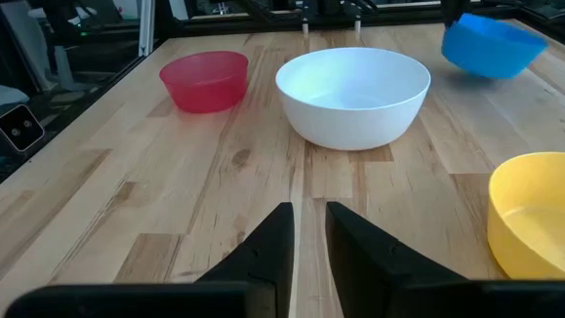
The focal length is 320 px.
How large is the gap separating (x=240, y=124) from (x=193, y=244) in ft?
0.596

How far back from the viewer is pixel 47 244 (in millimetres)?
262

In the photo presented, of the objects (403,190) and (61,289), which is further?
(403,190)

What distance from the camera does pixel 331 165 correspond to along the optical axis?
0.317 metres

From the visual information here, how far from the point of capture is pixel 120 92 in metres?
0.503

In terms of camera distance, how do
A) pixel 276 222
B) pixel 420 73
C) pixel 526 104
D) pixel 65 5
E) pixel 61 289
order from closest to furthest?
pixel 61 289, pixel 276 222, pixel 420 73, pixel 526 104, pixel 65 5

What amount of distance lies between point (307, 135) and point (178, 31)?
1.786 ft

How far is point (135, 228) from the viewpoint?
0.881ft

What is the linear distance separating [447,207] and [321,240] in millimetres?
110

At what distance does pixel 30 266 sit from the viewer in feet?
0.801

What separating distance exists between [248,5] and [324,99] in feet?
1.405

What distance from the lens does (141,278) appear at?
229 millimetres

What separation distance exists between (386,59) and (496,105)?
0.145 meters

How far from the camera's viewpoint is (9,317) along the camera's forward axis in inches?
1.36

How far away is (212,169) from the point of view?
12.83 inches

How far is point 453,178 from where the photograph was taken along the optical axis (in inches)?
11.36

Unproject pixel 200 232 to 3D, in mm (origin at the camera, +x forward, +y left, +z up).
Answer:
(261, 68, -61)

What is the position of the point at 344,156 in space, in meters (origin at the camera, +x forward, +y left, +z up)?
(0.327, -0.064, 0.003)

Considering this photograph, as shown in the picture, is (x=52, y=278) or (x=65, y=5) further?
(x=65, y=5)

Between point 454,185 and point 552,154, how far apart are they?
7.2cm

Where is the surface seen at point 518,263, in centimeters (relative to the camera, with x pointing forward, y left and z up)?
(19.0, -14.3, -6.3)

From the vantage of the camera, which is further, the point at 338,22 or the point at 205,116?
the point at 338,22

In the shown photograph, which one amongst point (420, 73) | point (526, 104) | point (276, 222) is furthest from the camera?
point (526, 104)
